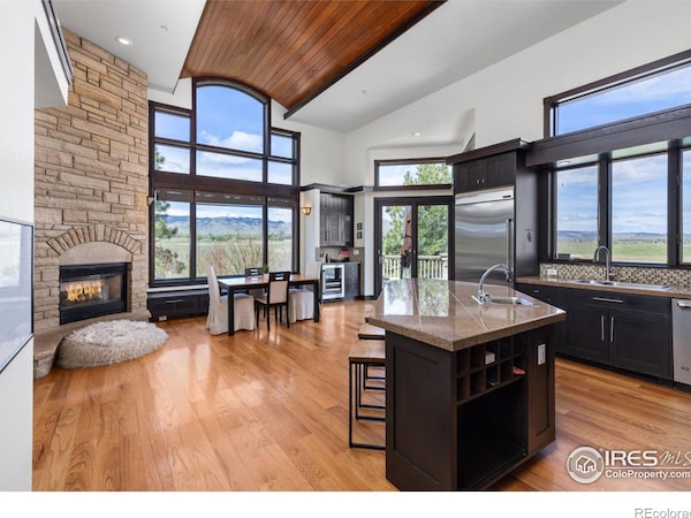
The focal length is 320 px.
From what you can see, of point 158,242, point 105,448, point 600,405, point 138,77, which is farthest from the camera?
point 158,242

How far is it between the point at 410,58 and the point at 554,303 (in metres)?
3.97

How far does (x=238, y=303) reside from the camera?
4.75m

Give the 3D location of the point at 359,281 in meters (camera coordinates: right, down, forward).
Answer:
(0.33, 0.53, 7.68)

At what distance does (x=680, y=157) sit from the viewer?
3329 mm

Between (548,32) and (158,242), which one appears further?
(158,242)

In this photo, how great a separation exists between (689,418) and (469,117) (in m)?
4.97

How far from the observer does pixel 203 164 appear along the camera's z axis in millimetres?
6311

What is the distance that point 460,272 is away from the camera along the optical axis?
4.97 m

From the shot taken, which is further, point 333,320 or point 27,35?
point 333,320

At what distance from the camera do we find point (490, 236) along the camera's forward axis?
4.48 meters

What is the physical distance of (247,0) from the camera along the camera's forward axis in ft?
13.9

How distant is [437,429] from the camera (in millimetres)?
1569

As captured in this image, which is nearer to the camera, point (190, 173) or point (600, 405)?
point (600, 405)

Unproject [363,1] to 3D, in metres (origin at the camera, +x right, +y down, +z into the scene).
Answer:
(0.22, -3.27, 4.12)

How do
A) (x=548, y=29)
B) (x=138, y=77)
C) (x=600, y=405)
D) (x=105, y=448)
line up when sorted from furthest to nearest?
(x=138, y=77) → (x=548, y=29) → (x=600, y=405) → (x=105, y=448)

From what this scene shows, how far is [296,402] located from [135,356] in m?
2.22

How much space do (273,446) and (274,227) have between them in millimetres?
5619

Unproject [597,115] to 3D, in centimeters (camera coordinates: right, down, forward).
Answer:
(300, -171, 394)

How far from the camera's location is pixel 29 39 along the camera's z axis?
1484 mm

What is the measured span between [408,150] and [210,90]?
171 inches

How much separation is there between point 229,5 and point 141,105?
203 cm

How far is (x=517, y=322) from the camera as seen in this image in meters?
1.75
